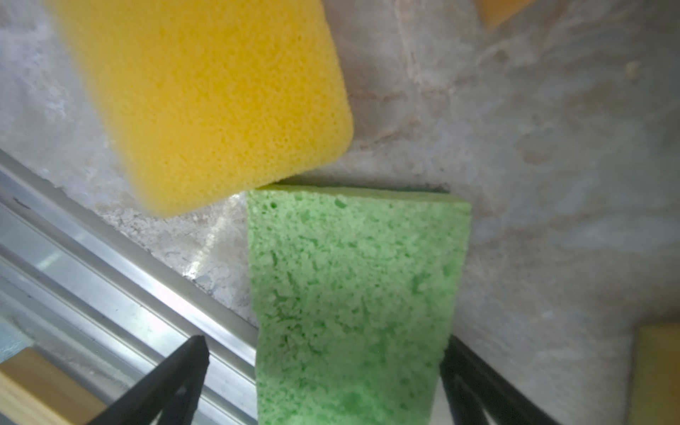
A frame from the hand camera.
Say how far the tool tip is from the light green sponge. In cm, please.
Right now, the light green sponge is 3.2 centimetres from the gripper tips.
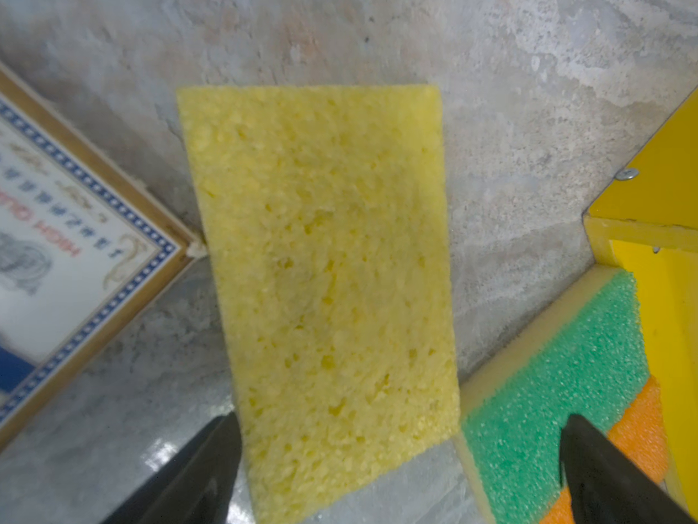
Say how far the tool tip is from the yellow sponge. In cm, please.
Right now, the yellow sponge is 4.2 centimetres from the gripper tips.
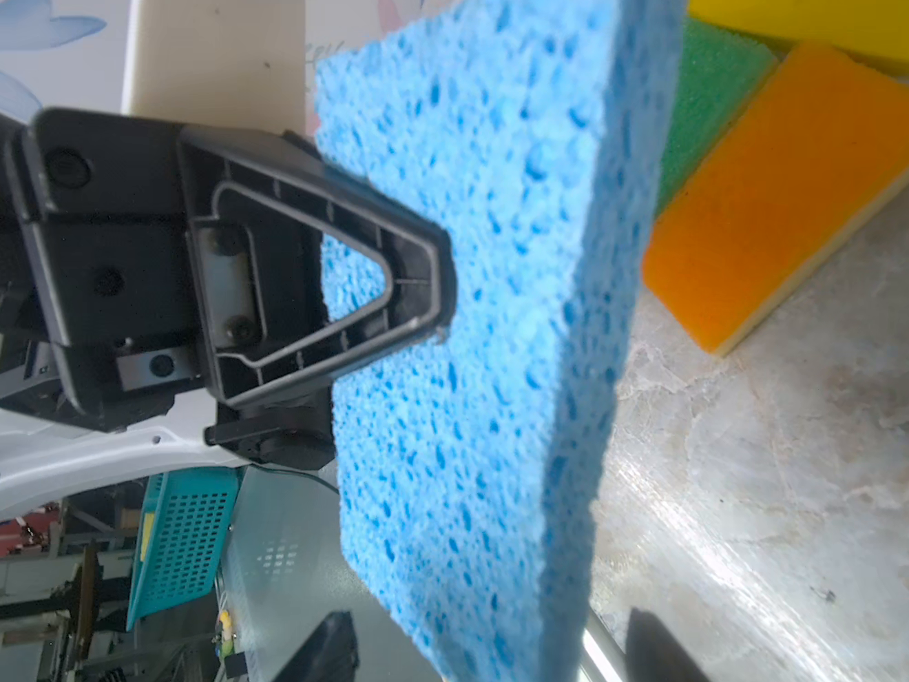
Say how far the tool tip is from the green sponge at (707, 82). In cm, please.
Right now, the green sponge at (707, 82) is 25.5 centimetres from the gripper tips.
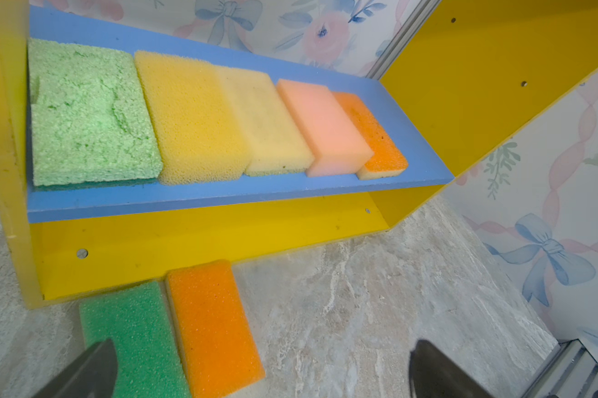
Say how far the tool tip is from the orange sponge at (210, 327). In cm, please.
Right now, the orange sponge at (210, 327) is 22.7 centimetres from the gripper tips.
